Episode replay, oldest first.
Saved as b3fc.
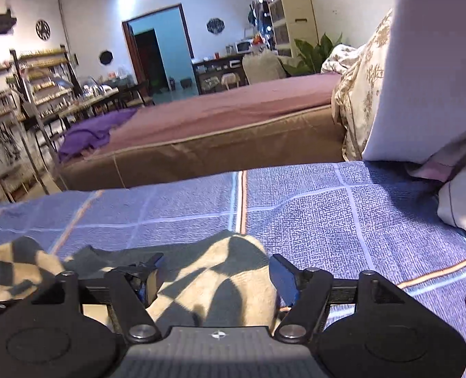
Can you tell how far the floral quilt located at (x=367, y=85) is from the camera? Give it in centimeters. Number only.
64.2
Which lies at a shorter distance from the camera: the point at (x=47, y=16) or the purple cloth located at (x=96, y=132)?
purple cloth located at (x=96, y=132)
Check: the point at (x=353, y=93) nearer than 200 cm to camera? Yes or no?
Yes
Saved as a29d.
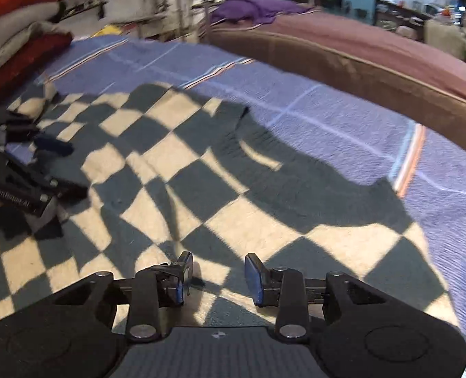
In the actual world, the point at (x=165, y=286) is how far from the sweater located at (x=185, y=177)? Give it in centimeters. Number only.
14.9
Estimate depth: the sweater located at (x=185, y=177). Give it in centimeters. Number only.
23.0
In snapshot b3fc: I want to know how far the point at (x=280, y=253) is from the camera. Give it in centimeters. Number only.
28.1
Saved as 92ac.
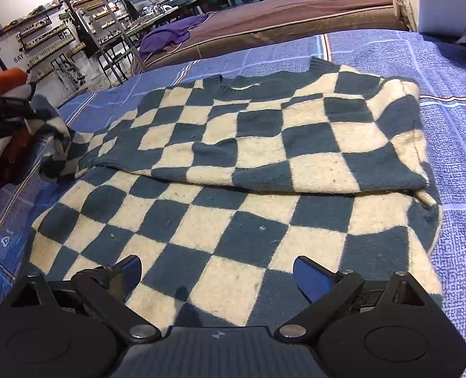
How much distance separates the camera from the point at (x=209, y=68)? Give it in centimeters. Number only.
49.3
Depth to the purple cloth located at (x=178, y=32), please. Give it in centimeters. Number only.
94.9
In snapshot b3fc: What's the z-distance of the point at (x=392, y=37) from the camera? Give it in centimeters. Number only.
16.4
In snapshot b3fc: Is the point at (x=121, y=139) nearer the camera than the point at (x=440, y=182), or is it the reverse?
point at (x=440, y=182)
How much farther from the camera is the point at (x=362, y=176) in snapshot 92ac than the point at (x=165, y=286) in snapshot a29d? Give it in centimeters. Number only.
10.5
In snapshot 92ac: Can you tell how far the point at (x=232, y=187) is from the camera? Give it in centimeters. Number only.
25.1
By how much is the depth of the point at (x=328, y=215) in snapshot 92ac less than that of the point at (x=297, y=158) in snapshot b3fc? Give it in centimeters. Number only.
70.3
